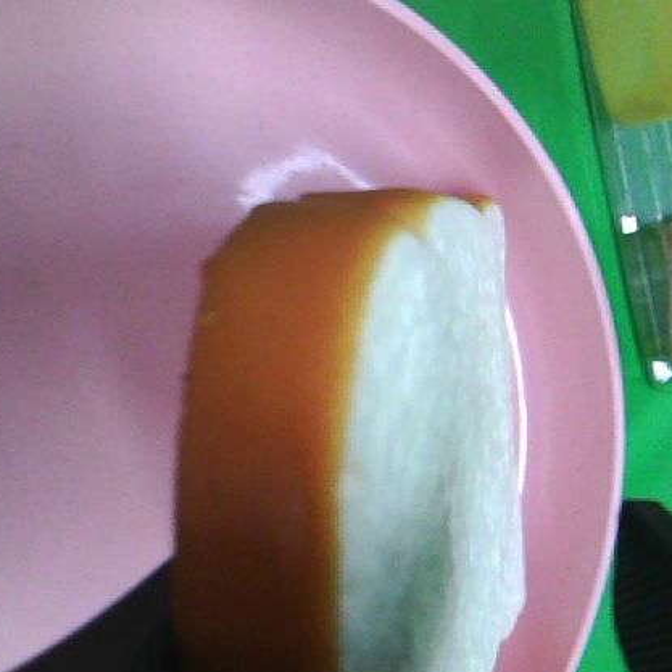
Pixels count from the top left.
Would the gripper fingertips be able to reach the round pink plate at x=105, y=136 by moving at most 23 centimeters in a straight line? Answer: Yep
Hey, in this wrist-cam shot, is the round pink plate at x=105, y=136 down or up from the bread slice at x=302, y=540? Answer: Up
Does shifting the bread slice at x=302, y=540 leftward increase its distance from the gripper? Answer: Yep
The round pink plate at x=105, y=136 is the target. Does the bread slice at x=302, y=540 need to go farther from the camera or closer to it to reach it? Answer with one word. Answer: Farther
